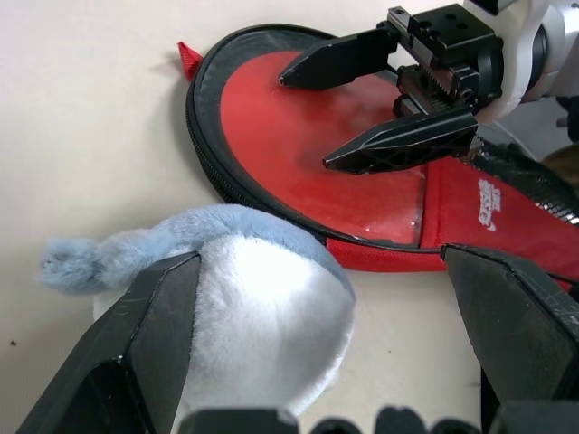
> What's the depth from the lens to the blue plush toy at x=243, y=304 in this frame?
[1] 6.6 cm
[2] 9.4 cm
2
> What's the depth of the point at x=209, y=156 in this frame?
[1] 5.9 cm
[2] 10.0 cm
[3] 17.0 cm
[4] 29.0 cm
3
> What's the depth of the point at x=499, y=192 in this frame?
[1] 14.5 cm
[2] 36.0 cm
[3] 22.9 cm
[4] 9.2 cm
3
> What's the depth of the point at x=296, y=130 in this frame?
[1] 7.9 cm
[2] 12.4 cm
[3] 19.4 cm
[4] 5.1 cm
3
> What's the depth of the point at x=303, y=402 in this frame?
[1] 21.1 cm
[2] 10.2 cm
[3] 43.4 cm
2
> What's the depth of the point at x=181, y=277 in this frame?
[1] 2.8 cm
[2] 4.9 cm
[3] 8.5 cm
3
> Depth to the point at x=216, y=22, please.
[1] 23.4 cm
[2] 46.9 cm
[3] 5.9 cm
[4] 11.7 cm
1
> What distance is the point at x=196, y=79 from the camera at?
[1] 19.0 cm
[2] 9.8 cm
1
